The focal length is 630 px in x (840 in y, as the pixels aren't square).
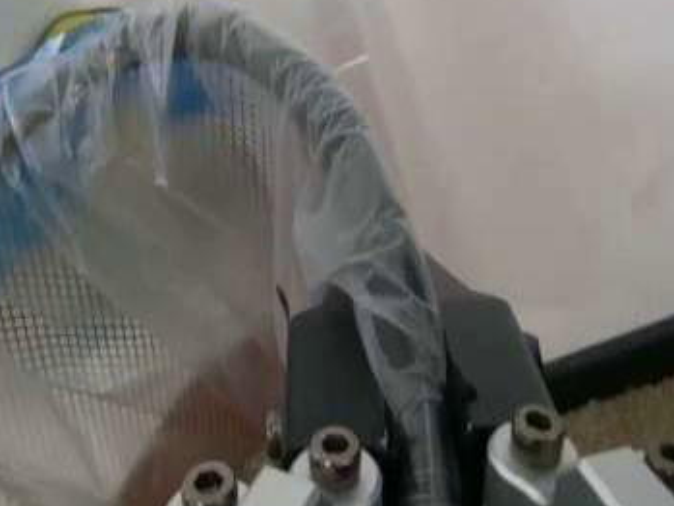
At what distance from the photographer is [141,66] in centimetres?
15.8

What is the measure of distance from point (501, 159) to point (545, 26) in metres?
0.072

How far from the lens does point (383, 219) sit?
4.25 inches

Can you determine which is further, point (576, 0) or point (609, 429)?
point (609, 429)

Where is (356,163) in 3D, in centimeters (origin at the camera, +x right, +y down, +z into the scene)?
(0.3, -1.2, 11.2)

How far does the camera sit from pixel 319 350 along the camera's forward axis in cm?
10.4

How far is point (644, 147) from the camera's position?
0.438 metres

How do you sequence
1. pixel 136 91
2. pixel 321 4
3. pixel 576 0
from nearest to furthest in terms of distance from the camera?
1. pixel 136 91
2. pixel 321 4
3. pixel 576 0

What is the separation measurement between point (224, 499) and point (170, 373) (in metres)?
0.148

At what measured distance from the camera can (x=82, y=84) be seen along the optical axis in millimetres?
168

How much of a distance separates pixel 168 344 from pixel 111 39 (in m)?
0.086

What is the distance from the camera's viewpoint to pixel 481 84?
406mm

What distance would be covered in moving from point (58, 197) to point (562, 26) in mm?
316

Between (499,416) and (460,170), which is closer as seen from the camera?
(499,416)

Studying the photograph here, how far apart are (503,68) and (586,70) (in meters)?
0.054

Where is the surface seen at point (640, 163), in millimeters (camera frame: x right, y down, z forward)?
(211, -47, 443)

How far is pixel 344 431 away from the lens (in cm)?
8.8

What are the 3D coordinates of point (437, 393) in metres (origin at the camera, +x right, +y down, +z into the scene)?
(0.015, 0.016, 0.098)

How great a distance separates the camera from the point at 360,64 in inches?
12.19

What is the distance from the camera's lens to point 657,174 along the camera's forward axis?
44.9cm

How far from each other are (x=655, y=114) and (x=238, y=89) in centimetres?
37.0

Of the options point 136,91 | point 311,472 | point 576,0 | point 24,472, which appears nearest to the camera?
point 311,472
